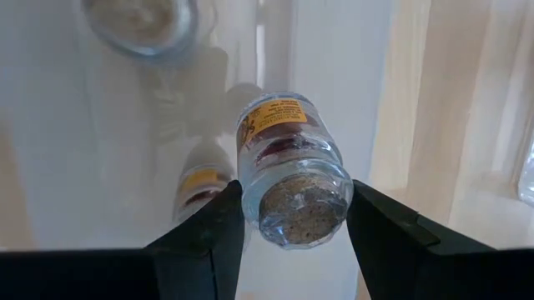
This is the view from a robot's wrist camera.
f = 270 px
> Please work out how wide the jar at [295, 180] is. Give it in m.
Close to 0.036 m.
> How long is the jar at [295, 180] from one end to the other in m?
I'd put the jar at [295, 180] at 0.062 m.
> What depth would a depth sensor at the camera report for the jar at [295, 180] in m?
0.084 m.
